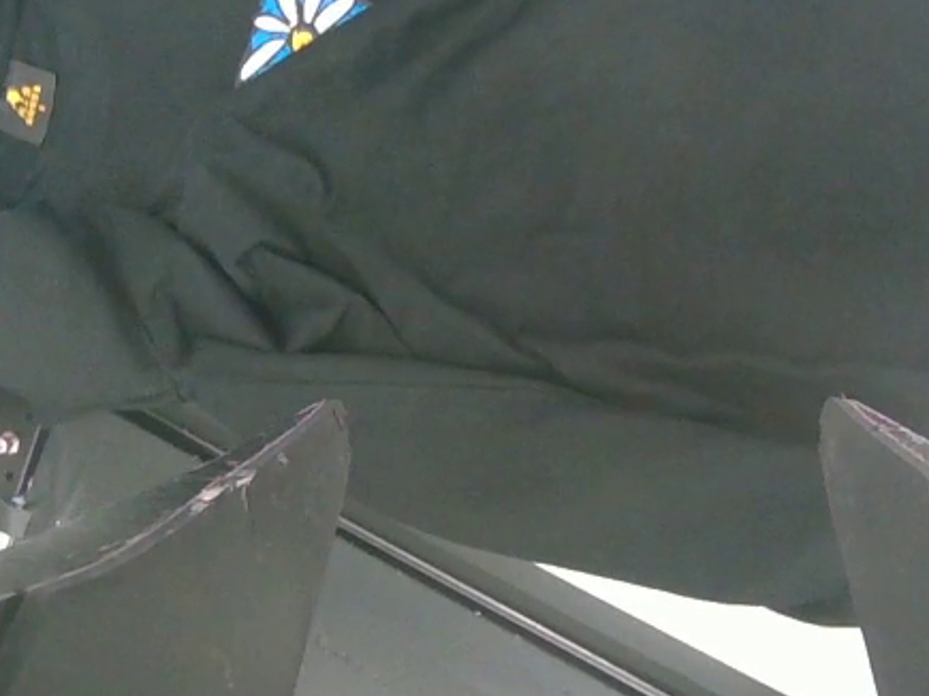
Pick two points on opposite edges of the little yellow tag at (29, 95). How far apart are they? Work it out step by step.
Actual size ≈ 4.5 cm
Edge pixels: (15, 138), (38, 69)
Size in the image = √((38 - 15)² + (138 - 69)²) = 73 px
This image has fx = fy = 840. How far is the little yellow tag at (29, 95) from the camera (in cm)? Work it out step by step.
Depth = focal length · actual size / size in the image = 840 · 4.5 / 73 = 51.8 cm
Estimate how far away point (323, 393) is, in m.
0.43
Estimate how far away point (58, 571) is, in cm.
7.6
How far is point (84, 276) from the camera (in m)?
0.43
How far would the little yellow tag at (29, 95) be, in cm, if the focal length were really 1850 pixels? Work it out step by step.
Depth = focal length · actual size / size in the image = 1850 · 4.5 / 73 = 114.0 cm
